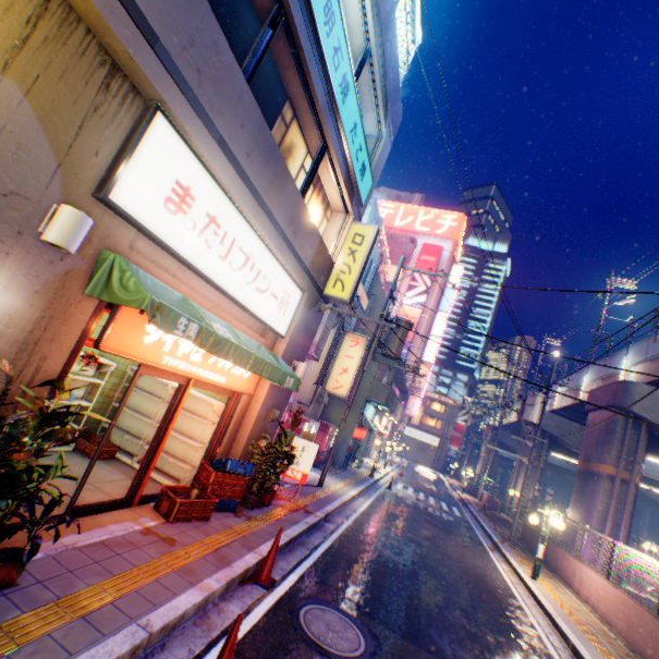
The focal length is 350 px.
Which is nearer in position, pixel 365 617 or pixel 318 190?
pixel 365 617

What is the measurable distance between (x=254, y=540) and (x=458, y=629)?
14.2ft

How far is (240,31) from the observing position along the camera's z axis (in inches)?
224

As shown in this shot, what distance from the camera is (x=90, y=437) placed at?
8.21 m

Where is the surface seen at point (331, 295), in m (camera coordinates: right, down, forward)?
(0.05, -0.96, 10.07)

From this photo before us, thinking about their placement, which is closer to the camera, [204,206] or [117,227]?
[117,227]

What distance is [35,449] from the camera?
3.64m

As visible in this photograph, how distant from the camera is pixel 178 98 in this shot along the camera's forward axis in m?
4.28

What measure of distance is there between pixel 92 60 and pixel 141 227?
1673 mm

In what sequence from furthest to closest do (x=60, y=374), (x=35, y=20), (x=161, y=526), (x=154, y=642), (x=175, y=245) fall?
(x=161, y=526) → (x=175, y=245) → (x=60, y=374) → (x=154, y=642) → (x=35, y=20)

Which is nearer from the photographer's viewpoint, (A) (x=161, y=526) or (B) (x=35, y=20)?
(B) (x=35, y=20)

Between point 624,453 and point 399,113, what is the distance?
17.9 metres

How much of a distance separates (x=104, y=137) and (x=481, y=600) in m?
11.9

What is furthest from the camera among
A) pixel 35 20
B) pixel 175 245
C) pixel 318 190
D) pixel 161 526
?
pixel 318 190

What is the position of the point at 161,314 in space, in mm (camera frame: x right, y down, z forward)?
(-1951, -173, 4051)

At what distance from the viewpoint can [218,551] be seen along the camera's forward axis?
18.5 feet

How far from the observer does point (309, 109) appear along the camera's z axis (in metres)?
7.41

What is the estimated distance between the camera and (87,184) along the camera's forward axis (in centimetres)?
388

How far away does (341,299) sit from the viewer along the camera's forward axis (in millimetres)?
9959

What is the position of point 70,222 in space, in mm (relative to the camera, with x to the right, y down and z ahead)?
(-2557, -1048, 3451)

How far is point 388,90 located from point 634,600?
1581 centimetres

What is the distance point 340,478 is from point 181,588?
12.7 meters

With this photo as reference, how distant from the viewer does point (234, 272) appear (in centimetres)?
638
